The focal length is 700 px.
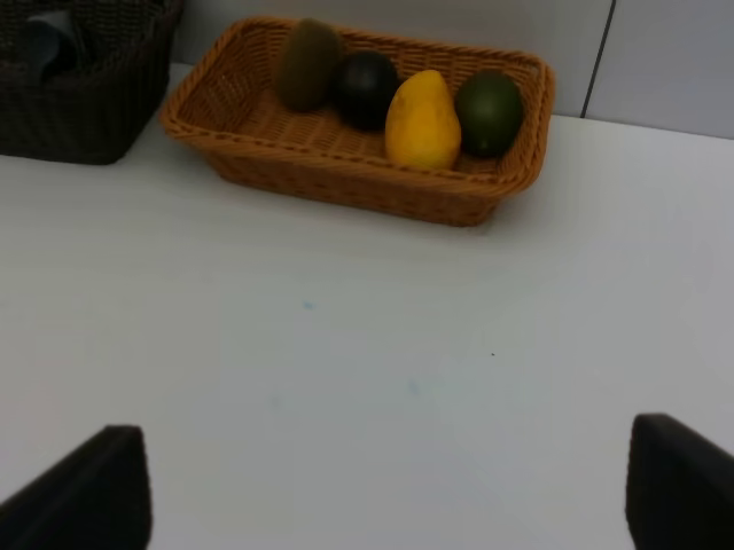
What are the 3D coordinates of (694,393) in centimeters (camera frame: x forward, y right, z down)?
(46.8, 21.5, 7.7)

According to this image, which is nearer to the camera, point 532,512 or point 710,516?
point 710,516

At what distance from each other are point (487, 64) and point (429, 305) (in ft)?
0.848

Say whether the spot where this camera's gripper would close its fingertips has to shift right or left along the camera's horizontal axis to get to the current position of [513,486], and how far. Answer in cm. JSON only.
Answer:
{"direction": "right", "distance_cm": 8.3}

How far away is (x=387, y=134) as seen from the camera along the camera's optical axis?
0.577m

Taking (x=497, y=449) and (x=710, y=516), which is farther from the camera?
(x=497, y=449)

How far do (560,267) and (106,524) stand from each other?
0.475m

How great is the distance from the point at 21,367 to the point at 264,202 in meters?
0.224

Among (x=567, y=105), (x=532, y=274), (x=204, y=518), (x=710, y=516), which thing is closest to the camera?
(x=710, y=516)

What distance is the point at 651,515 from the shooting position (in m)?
0.118

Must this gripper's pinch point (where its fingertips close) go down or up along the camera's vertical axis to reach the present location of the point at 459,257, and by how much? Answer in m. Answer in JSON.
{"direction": "up", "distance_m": 0.045}

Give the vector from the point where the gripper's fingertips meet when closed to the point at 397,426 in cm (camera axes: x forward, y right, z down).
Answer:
(32.4, 1.5, 6.6)

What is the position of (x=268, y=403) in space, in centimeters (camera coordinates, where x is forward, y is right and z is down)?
(45.4, -6.5, 8.3)

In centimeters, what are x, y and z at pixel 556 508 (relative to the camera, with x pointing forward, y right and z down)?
(41.0, 10.9, 13.5)

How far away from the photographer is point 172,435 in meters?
0.437

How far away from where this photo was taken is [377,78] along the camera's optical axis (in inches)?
23.77

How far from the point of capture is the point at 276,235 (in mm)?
563

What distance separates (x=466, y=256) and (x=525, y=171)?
0.265 ft

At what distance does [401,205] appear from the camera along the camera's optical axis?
1.848 feet

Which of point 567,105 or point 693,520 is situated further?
point 567,105

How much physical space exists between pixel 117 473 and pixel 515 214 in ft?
1.665

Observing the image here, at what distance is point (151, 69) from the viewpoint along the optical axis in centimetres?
61.8

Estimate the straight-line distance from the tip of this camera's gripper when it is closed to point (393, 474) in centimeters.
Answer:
31.5

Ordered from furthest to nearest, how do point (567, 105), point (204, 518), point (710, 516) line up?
1. point (567, 105)
2. point (204, 518)
3. point (710, 516)

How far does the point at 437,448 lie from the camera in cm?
43.5

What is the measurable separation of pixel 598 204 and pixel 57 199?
0.454m

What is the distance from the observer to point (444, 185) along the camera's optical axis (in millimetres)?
511
